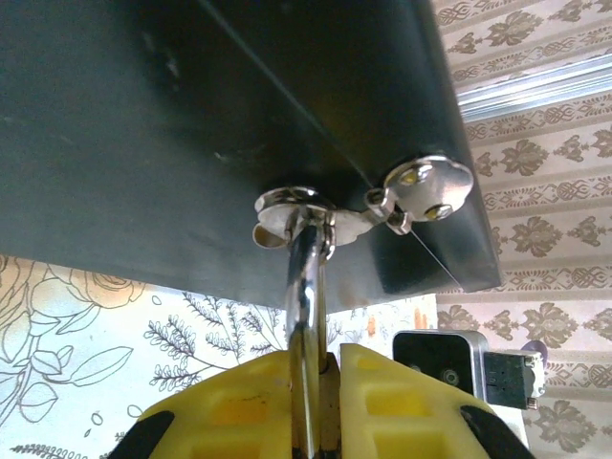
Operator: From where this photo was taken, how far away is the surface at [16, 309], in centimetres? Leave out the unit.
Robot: 9.7
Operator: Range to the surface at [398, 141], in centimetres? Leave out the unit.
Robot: 6.0
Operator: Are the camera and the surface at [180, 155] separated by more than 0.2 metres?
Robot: no
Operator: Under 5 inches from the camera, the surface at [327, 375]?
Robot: yes
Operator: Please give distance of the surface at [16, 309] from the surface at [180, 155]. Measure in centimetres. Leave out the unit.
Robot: 7.3
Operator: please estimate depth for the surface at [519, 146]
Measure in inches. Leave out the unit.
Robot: 25.7
